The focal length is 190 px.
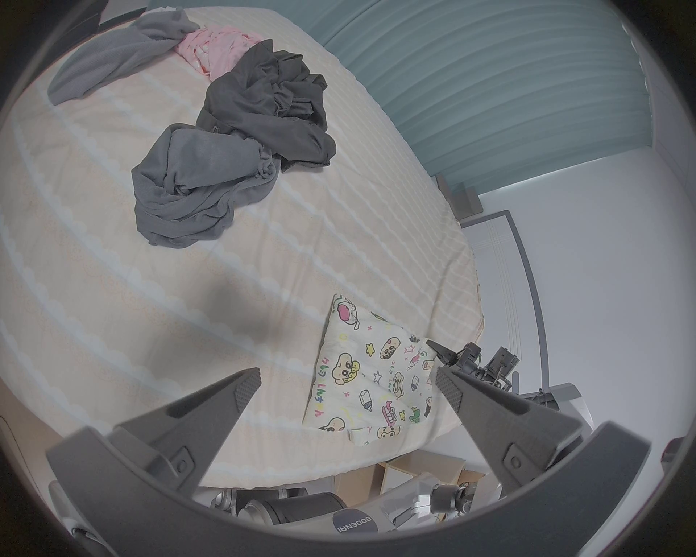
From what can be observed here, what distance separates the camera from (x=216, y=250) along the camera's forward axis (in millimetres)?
191

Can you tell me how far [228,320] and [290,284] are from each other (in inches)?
3.69

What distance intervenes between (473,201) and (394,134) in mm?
1022

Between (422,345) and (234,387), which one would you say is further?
(422,345)

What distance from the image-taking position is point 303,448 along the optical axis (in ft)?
0.674

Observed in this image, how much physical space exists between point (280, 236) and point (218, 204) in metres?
0.095

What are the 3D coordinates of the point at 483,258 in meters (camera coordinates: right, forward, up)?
(0.980, 1.177, 0.142)

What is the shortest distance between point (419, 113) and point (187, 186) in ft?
5.059

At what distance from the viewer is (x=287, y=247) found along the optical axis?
263 mm

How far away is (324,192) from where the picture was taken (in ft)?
1.121

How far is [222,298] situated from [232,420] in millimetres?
157

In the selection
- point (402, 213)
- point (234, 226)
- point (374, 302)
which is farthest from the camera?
point (402, 213)

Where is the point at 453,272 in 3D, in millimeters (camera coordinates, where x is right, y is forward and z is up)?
(493, 808, 26)

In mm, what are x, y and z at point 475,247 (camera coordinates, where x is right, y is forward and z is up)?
(978, 1256, 236)

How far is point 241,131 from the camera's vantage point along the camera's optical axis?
0.168 meters

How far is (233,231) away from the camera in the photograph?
0.209 m

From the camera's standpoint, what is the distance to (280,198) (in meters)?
0.266

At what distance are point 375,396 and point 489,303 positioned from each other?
112.6cm

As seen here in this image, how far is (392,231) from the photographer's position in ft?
1.663

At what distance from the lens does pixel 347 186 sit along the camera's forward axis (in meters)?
0.401

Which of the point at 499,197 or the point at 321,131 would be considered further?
the point at 499,197

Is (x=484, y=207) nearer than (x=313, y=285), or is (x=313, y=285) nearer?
(x=313, y=285)

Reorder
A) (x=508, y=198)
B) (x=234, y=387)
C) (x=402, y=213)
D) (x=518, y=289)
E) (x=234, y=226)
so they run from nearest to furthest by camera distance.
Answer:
(x=234, y=387) < (x=234, y=226) < (x=402, y=213) < (x=518, y=289) < (x=508, y=198)
